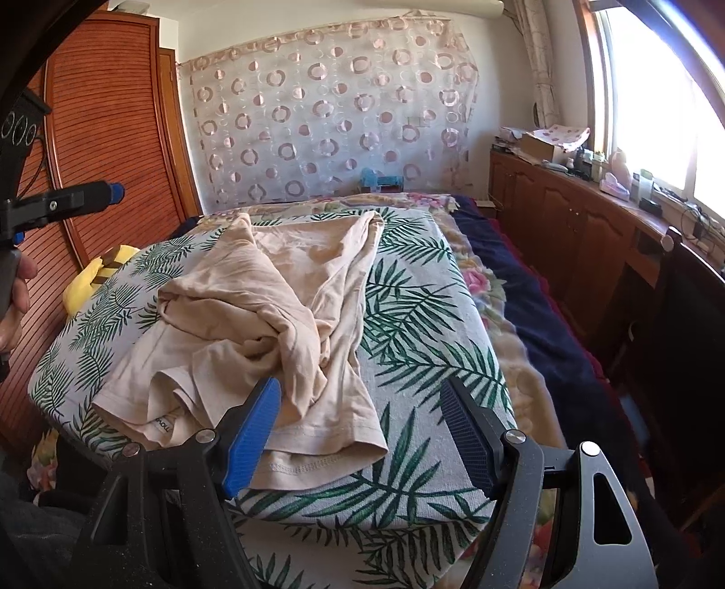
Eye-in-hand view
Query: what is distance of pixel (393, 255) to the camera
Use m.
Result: 0.432
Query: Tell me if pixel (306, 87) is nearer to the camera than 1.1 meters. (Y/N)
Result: N
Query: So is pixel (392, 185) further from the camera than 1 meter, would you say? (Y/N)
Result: Y
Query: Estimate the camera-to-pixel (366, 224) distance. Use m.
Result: 0.461
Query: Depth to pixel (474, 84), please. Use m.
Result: 1.425
